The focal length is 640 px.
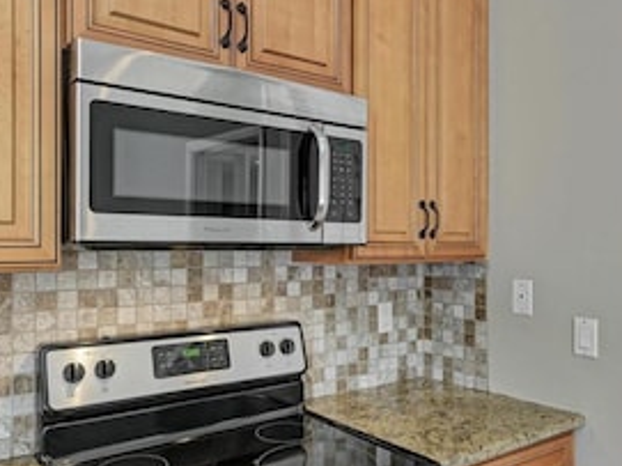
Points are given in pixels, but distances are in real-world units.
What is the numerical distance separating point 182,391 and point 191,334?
16 cm

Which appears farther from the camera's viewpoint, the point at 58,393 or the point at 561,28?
the point at 561,28

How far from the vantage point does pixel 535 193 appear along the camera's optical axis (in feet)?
6.76

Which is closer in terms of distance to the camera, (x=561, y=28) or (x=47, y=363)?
(x=47, y=363)

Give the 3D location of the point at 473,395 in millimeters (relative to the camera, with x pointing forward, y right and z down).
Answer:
(2167, 554, 555)

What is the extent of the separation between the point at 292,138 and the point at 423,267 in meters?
1.02

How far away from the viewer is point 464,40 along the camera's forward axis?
2.14m

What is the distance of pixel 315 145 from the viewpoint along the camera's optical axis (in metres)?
1.63

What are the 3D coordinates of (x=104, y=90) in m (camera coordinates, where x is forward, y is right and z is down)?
(1.32, -0.42, -0.29)

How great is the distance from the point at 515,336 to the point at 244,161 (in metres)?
1.14

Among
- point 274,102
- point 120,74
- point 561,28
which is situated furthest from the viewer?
point 561,28

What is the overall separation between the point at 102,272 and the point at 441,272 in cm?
123

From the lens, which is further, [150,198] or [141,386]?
[141,386]

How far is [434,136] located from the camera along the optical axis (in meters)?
2.03

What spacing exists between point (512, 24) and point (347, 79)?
2.29 ft

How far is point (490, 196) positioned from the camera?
2.19m

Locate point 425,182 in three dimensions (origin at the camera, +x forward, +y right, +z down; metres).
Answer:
(2.00, 0.36, -0.16)

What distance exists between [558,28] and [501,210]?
596 mm

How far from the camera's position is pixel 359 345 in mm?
2277

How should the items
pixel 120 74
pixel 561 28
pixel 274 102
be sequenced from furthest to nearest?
1. pixel 561 28
2. pixel 274 102
3. pixel 120 74

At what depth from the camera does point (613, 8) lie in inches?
73.8

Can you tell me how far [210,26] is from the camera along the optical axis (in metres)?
1.54

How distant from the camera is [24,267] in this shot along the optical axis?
1272mm
